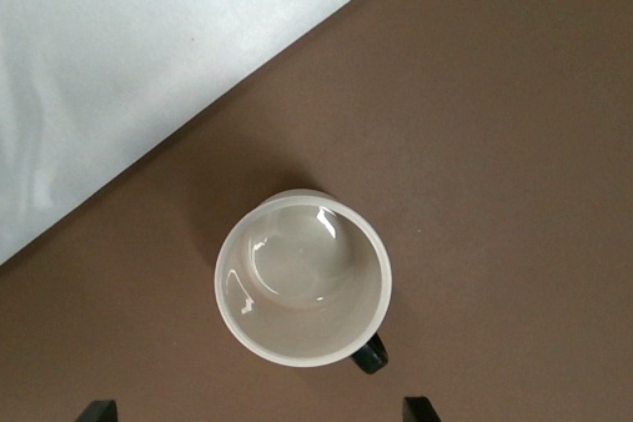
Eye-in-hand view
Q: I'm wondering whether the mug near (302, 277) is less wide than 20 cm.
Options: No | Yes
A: Yes
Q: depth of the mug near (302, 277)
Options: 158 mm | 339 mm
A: 339 mm
